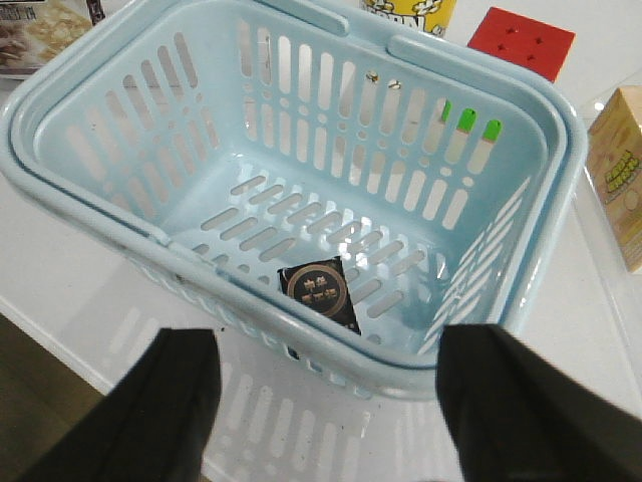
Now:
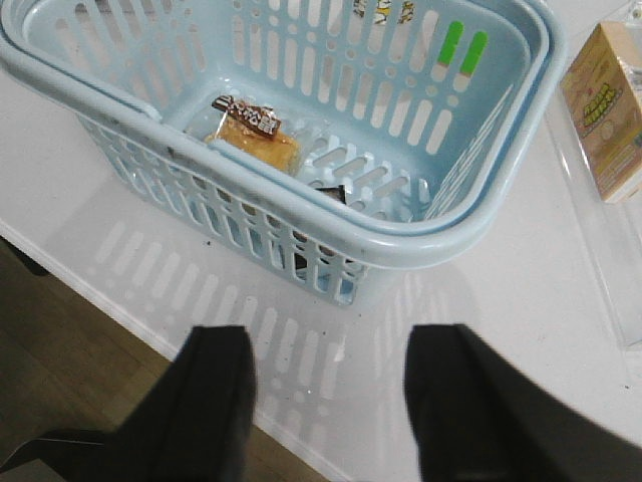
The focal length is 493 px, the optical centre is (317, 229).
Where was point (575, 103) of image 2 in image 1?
[596, 168]
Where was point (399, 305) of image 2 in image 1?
hidden
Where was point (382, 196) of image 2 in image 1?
[399, 273]
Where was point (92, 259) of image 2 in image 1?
[106, 349]
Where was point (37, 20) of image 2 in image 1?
[48, 133]
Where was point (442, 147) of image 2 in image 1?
[459, 223]
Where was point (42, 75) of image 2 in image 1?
[51, 199]
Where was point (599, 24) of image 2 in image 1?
[618, 89]
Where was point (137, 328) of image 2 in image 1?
hidden
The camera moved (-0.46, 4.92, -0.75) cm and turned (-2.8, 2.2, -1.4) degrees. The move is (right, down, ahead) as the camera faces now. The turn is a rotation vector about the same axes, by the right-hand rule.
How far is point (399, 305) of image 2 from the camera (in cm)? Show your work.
Match in image 1: hidden, so can't triangulate
Depth: about 41.1 cm
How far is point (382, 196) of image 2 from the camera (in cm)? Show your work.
Match in image 1: (399, 273)
Lens distortion: small
Corrected for the turn = (399, 273) rotated by (2.8, -2.2, 1.4) degrees = (379, 250)
Disparity in y = 250 - 196 = 54 px
Pixels from centre = 250 - 229 = 21 px
Depth = (focal length * move down - pixels from centre * move ahead) / disparity = (493 * 4.92 - 21 * (-0.75)) / 54 = (2425.56 - (-15.75)) / 54 = 2441.31 / 54 = 45.2 cm
